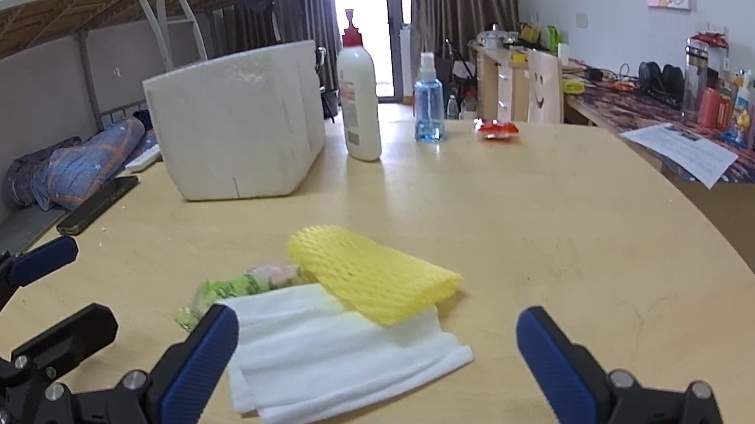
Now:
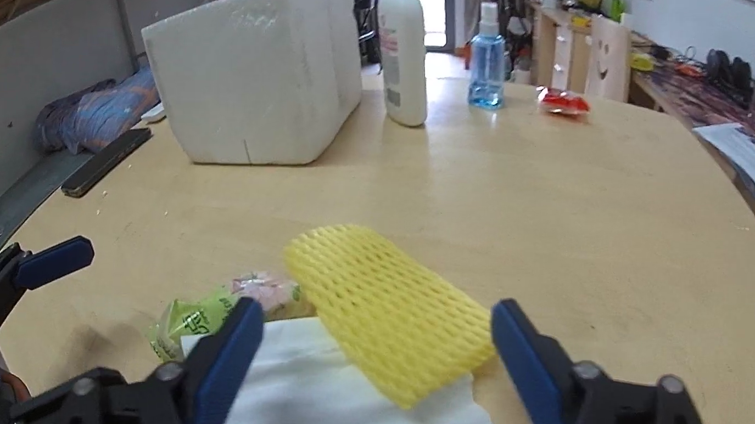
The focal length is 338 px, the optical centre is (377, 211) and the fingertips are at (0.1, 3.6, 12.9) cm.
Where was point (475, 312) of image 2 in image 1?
[432, 267]
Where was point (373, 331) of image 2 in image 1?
[361, 280]
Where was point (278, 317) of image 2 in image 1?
[288, 285]
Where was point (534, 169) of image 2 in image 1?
[473, 183]
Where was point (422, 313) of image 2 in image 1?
[395, 268]
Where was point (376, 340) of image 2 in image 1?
[365, 284]
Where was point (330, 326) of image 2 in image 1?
[329, 284]
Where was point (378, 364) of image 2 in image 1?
[366, 297]
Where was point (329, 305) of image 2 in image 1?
[326, 268]
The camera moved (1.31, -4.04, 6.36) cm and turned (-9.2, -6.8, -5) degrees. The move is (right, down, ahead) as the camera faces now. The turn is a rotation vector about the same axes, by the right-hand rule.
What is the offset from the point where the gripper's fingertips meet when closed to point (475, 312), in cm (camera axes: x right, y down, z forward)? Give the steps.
Same point in image 1: (432, 267)
Lens distortion: small
With the camera's turn undone = (432, 267) rotated by (9.2, 6.8, 5) degrees = (470, 219)
Shift in y = 219 - 312 = -93 px
Pixels from centre = 219 - 211 = 8 px
Depth = (focal length * move down - pixels from centre * move ahead) / shift = (338 * (-4.04) - 8 * 6.36) / (-93) = (-1365.52 - 50.88) / (-93) = -1416.4 / (-93) = 15.2 cm
Right of the camera ≈ 4.8 cm
Down from the camera ≈ 4.9 cm
From the fingertips = (right, down, depth) - fingertips = (4.8, 4.9, 15.2) - (0.1, 3.6, 12.9) = (4.7, 1.3, 2.3) cm
Between the fingers? no
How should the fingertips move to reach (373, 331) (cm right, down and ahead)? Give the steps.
Same point in image 1: (361, 280)
Lens distortion: small
With the camera's turn undone = (361, 280) rotated by (9.2, 6.8, 5) degrees = (398, 225)
Shift in y = 225 - 331 = -106 px
Pixels from centre = 225 - 211 = 14 px
Depth = (focal length * move down - pixels from centre * move ahead) / shift = (338 * (-4.04) - 14 * 6.36) / (-106) = (-1365.52 - 89.04) / (-106) = -1454.56 / (-106) = 13.7 cm
Right of the camera ≈ -0.2 cm
Down from the camera ≈ 5.1 cm
From the fingertips = (right, down, depth) - fingertips = (-0.2, 5.1, 13.7) - (0.1, 3.6, 12.9) = (-0.3, 1.5, 0.8) cm
Between the fingers? maybe
